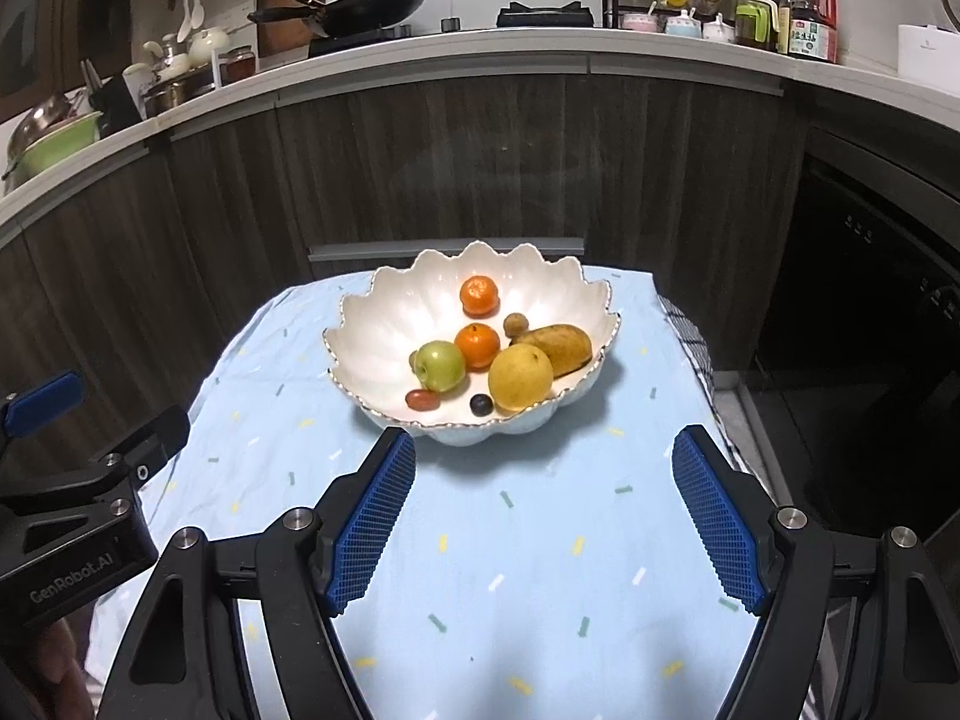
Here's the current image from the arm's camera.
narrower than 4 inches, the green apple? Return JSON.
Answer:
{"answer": true}
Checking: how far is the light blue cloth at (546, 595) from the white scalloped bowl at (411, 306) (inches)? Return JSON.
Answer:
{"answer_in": 13.7}
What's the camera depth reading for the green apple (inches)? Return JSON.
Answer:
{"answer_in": 14.6}
